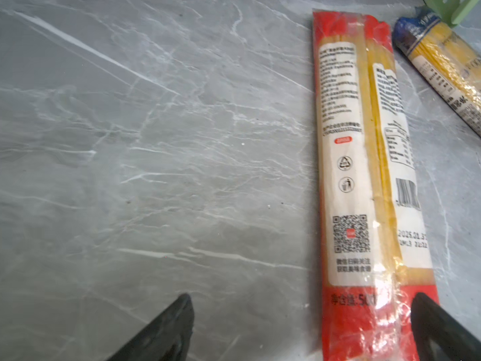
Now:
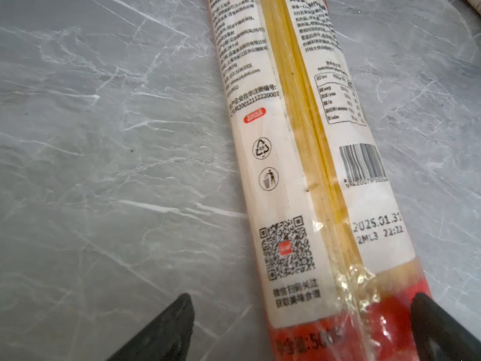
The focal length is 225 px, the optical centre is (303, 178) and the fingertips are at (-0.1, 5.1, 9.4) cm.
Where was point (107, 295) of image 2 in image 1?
[108, 338]
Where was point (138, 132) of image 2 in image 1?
[133, 184]
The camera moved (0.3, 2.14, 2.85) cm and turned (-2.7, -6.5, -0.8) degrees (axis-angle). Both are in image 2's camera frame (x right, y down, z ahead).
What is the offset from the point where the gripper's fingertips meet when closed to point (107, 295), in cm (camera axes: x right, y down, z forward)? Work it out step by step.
Match in image 1: (108, 338)
Lens distortion: small
Without the rotation = (108, 338) rotated by (2.7, 6.5, 0.8) degrees = (152, 308)
Disparity in x = 152 - 107 = 45 px
Pixels from centre = 152 - 303 = -151 px
Depth = (focal length · move right - pixels from centre · move ahead) / disparity = (225 · 0.3 - (-151) · 2.85) / 45 = (67.5 - (-430.35)) / 45 = 497.85 / 45 = 11.1 cm
Right of the camera ≈ -9.7 cm
Down from the camera ≈ 5.4 cm
From the fingertips = (right, down, depth) - fingertips = (-9.7, 5.4, 11.1) - (-0.1, 5.1, 9.4) = (-9.6, 0.3, 1.7) cm
Between the fingers? no
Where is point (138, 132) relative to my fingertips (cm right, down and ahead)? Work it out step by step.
Match in image 1: (133, 184)
Lens distortion: small, but non-square pixels can throw off triangulation
Depth ≈ 13.7 cm
Right of the camera ≈ -10.1 cm
Down from the camera ≈ -2.6 cm
From the fingertips = (right, down, depth) - fingertips = (-10.1, -2.6, 13.7) - (-0.1, 5.1, 9.4) = (-10.0, -7.7, 4.3) cm
Between the fingers? no
